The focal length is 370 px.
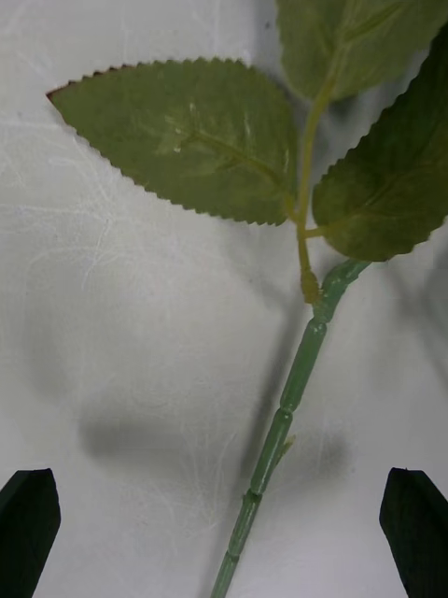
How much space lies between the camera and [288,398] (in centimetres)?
11.4

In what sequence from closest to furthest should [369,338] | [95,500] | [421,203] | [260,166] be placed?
[421,203] < [260,166] < [369,338] < [95,500]

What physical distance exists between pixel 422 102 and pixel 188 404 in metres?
0.099

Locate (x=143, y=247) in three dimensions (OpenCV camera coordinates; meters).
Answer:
(-0.021, -0.014, 0.097)

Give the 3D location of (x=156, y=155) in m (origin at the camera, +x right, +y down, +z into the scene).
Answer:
(-0.016, -0.034, 0.087)

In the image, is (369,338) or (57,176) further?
(369,338)

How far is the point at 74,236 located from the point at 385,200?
0.074 metres

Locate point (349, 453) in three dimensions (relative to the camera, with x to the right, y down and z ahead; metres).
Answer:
(0.045, 0.054, 0.128)

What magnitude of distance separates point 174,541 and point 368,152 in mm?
151

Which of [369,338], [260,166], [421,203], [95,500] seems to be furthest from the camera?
[95,500]

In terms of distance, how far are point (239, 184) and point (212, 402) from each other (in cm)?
6.8

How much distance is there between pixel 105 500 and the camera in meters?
0.133

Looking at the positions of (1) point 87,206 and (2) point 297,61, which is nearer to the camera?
(2) point 297,61

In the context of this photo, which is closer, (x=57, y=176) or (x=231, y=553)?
(x=57, y=176)

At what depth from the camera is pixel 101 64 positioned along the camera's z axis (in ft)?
0.265

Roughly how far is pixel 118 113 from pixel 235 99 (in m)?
0.027

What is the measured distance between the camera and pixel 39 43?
0.079 metres

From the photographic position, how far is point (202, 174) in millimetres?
88

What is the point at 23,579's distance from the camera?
86mm

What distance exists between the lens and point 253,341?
0.358 feet

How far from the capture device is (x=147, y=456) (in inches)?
4.94

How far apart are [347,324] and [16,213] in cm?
9.5

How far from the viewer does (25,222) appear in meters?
0.094
